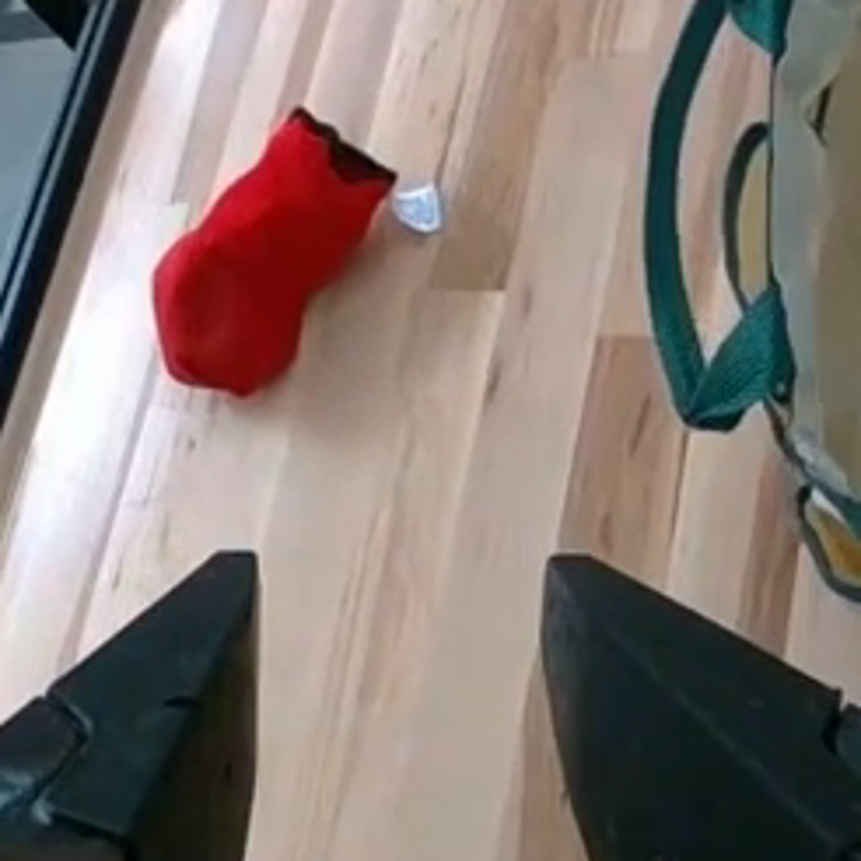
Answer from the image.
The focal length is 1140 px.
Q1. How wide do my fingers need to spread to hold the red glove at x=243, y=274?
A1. 6 cm

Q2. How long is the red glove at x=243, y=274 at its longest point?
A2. 13 cm

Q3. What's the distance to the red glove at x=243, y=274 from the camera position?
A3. 51 cm

